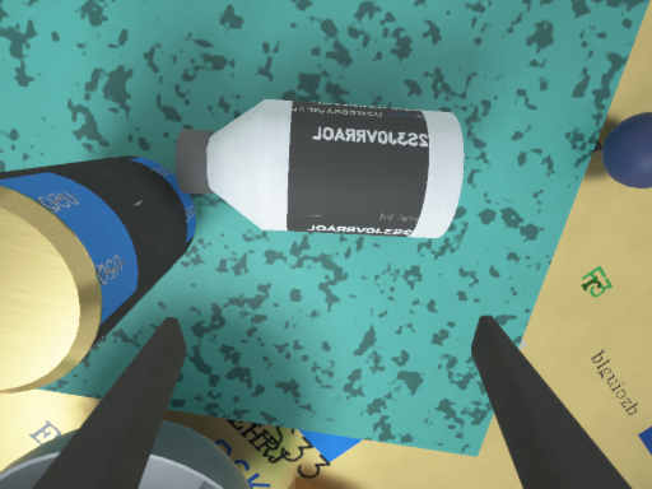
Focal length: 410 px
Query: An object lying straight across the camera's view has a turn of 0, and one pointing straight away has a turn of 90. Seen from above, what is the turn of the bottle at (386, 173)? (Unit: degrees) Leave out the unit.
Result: 4
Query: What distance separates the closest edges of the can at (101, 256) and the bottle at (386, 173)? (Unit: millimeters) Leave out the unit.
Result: 6
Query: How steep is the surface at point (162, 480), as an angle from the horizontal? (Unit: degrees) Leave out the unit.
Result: 0
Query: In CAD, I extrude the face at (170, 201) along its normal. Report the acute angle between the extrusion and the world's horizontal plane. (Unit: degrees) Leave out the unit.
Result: 0
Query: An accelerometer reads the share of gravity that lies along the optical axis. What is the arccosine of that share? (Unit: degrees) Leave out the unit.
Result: 16
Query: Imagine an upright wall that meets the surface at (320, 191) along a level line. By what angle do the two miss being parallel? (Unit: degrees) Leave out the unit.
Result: 77
